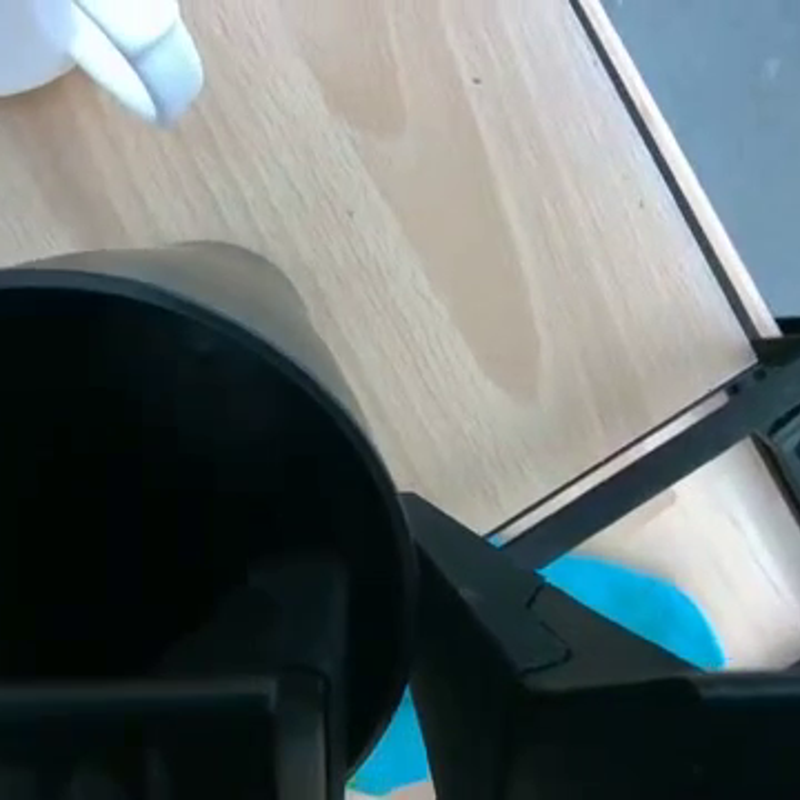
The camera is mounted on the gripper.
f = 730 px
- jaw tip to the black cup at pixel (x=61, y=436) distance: 77 mm
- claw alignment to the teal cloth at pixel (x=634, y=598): right 155 mm and down 174 mm
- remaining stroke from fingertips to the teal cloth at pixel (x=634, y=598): 221 mm
